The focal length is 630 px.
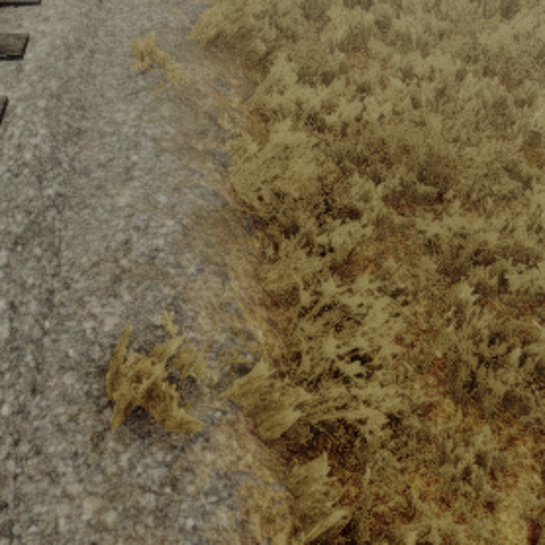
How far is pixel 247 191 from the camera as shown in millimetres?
4643

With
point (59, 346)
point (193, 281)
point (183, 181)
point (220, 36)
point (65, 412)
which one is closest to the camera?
point (65, 412)

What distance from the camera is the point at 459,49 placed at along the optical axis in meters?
6.17

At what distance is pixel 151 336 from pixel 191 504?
0.94 metres

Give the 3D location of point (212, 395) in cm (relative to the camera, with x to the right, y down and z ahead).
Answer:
(-33, 63, 359)

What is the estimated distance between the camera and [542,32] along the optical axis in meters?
5.83

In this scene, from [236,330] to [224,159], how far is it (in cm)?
157

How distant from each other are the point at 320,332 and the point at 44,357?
5.47ft

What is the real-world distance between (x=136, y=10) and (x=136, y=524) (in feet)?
15.9

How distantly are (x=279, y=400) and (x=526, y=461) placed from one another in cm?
138

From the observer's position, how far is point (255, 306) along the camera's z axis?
4.17 m

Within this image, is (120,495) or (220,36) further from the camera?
(220,36)

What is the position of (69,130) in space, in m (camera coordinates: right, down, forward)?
(-1.60, -1.13, 4.79)

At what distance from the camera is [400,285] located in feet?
13.2

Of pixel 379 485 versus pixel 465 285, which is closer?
pixel 379 485

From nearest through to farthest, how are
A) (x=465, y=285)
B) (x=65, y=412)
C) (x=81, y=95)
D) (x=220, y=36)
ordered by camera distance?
(x=65, y=412) < (x=465, y=285) < (x=81, y=95) < (x=220, y=36)

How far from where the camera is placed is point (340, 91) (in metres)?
5.57

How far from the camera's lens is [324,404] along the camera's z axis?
3586 mm

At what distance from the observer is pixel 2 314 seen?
3663 mm

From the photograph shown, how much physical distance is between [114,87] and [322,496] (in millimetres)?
3609

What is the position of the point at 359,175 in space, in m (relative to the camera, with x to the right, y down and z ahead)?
(0.75, -0.87, 5.37)

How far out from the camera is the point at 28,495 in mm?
3192

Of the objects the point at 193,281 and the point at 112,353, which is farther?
the point at 193,281
